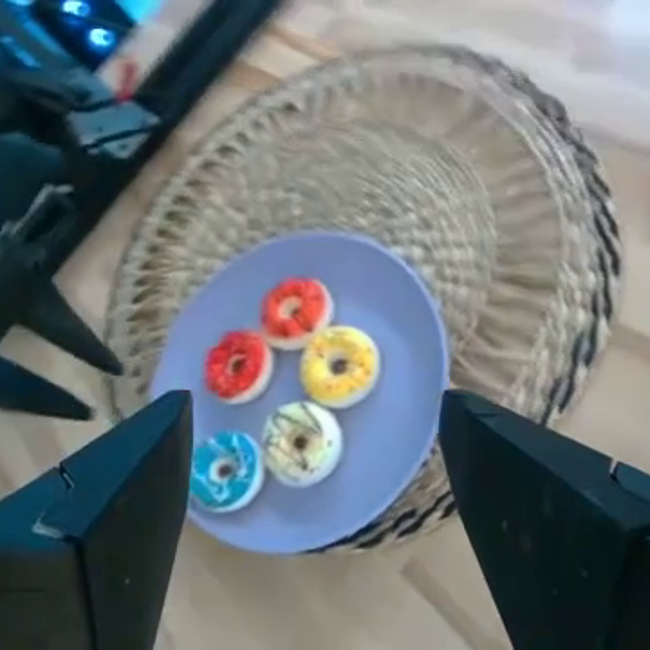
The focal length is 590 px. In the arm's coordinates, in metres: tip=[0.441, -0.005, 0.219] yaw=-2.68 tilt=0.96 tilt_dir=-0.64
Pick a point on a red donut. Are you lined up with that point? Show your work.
Red donut: pixel (237, 363)
Going straight down, the gripper lands at: (550, 535)
Error right in the image ~ -0.161 m
Error up in the image ~ 0.110 m
Image right, in the arm's axes = (cos(yaw), sin(yaw)) = (cos(-2.68), sin(-2.68)) = (-0.895, -0.445)
Image up, in the arm's axes = (-sin(yaw), cos(yaw)) = (0.445, -0.895)
Move = error right * image right + error up * image up = -0.161 * (-0.895, -0.445) + 0.110 * (0.445, -0.895) = (0.193, -0.027) m
New position = tip + move = (0.441, -0.005) + (0.193, -0.027) = (0.634, -0.032) m
Length of the move = sqrt(0.193**2 + (-0.027)**2) = 0.195 m
Lined up (within 0.02 m)? 0.195 >= 0.02, so no
